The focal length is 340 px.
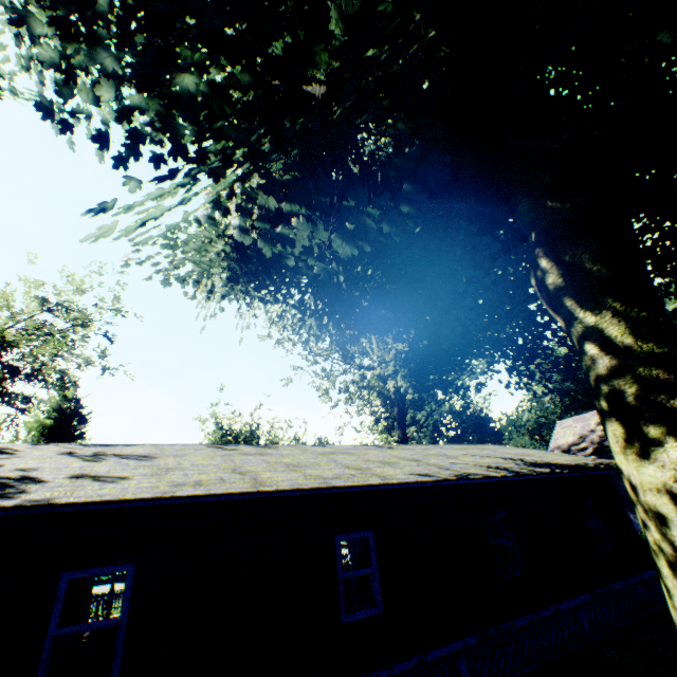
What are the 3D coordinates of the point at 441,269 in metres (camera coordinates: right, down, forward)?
(2.87, -1.93, 9.42)

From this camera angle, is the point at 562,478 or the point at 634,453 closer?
the point at 634,453

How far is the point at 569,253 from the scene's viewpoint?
18.6 feet

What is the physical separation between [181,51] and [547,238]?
5.97 meters

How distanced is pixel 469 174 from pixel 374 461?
8.12 meters

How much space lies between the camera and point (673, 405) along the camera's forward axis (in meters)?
4.30

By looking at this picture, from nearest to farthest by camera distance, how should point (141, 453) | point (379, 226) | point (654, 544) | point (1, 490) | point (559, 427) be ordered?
point (654, 544), point (1, 490), point (379, 226), point (141, 453), point (559, 427)

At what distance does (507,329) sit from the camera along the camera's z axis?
20031 millimetres

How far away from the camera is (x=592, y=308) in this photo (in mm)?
5289

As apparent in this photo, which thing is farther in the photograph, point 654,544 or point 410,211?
point 410,211

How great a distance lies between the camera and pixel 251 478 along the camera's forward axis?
23.3 feet

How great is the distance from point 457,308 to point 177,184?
8797 millimetres

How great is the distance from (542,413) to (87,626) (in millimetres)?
81319

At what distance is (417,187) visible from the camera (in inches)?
233

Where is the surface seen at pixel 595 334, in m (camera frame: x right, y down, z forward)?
(3.96, -0.06, 5.22)

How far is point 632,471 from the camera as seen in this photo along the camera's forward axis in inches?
185

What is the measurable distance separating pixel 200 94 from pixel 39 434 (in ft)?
103

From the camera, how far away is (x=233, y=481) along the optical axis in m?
6.74

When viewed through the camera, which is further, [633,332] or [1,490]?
[1,490]

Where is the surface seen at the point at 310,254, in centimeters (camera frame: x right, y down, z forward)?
(-62, -186, 750)

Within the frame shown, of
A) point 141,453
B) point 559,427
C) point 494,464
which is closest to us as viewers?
point 141,453

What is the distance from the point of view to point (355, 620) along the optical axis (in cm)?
716

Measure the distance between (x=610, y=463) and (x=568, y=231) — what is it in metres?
12.3
